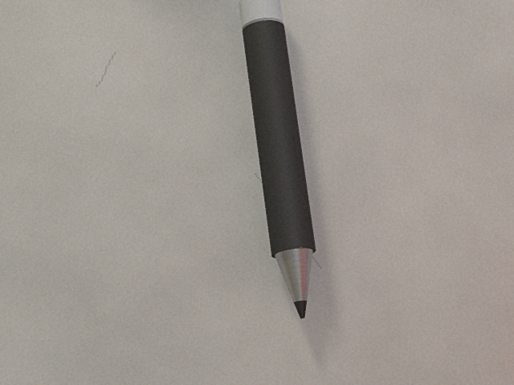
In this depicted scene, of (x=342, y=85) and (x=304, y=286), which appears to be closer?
(x=304, y=286)

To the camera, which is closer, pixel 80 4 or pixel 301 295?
pixel 301 295

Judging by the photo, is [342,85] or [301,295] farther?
[342,85]

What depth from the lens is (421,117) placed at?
435 mm

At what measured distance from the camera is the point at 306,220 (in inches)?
15.98

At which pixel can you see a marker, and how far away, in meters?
(279,144), 0.411 meters

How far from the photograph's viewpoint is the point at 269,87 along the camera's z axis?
1.367ft

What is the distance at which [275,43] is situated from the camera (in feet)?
1.384

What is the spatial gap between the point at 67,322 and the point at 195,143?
0.077 metres

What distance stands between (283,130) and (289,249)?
42 mm

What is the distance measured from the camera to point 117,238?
412mm

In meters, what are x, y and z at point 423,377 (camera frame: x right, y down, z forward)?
(0.057, 0.063, 0.408)

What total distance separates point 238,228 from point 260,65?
58 mm

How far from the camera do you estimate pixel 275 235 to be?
0.405 metres

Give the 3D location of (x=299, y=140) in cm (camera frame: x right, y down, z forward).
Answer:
(1.5, -1.8, 41.6)

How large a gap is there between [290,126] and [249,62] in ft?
0.094

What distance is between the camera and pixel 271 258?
41.5 centimetres

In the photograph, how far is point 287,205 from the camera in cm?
40.5
